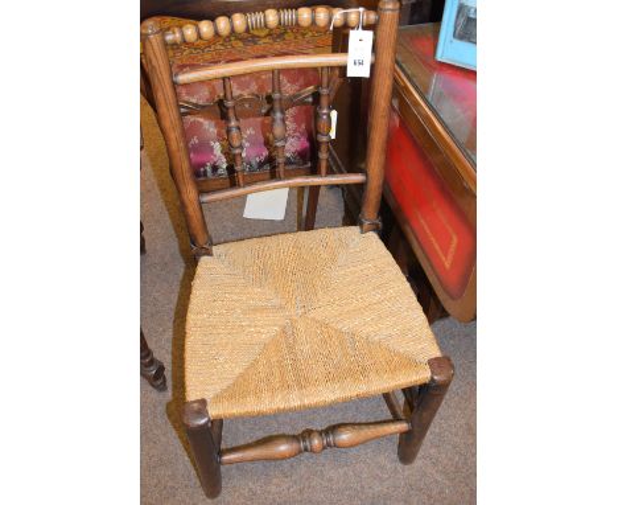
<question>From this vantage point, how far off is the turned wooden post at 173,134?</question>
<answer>The turned wooden post at 173,134 has a depth from the camera of 1.35 m.</answer>
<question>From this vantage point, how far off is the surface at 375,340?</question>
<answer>The surface at 375,340 has a depth from the camera of 1.39 m.</answer>
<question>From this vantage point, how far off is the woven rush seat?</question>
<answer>The woven rush seat has a depth from the camera of 1.42 m.</answer>
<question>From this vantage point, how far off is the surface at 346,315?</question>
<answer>The surface at 346,315 has a depth from the camera of 1.43 m.</answer>
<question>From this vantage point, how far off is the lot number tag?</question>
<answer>The lot number tag has a depth from the camera of 1.33 m.</answer>
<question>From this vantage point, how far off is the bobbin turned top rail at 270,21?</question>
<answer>The bobbin turned top rail at 270,21 has a depth from the camera of 1.29 m.</answer>
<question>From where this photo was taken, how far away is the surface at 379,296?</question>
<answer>The picture puts the surface at 379,296 at a depth of 1.47 m.</answer>
